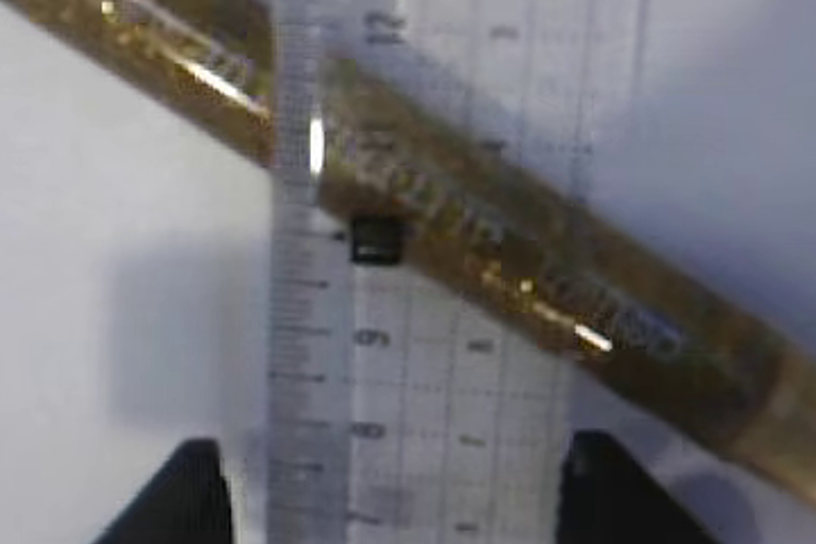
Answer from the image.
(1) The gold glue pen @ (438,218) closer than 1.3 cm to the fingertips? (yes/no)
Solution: No.
